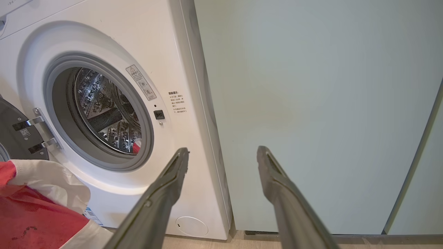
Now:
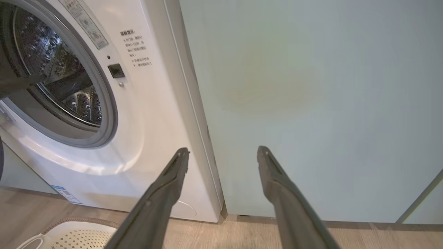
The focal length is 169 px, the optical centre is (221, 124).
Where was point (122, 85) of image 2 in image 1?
[161, 124]
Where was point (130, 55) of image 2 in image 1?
[173, 106]
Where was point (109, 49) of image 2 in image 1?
[156, 101]
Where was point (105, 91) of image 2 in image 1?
[147, 127]
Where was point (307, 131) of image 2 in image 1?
[294, 156]
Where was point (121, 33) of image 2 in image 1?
[169, 93]
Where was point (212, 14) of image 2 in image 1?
[227, 83]
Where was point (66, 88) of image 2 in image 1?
[101, 123]
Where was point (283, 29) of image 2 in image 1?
[271, 92]
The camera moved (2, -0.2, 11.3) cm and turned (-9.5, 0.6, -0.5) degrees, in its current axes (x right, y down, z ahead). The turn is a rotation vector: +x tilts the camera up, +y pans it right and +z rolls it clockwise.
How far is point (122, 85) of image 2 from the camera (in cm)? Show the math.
Match in image 1: (161, 124)
Lens distortion: small
Corrected for the turn = (161, 124) rotated by (9.5, -0.6, 0.5) degrees = (158, 95)
Parallax in x = 158 - 122 = 36 px
Pixels from centre = 158 - 221 = -63 px
Depth = (focal length · move right - pixels from centre · move ahead) / parallax = (169 · 2 - (-63) · 11.3) / 36 = (338 - (-711.9)) / 36 = 1049.9 / 36 = 29.2 cm
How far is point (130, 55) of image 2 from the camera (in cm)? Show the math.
Match in image 1: (173, 106)
Lens distortion: small
Corrected for the turn = (173, 106) rotated by (9.5, -0.6, 0.5) degrees = (170, 76)
Parallax in x = 170 - 130 = 40 px
Pixels from centre = 170 - 221 = -51 px
Depth = (focal length · move right - pixels from centre · move ahead) / parallax = (169 · 2 - (-51) · 11.3) / 40 = (338 - (-576.3)) / 40 = 914.3 / 40 = 22.9 cm
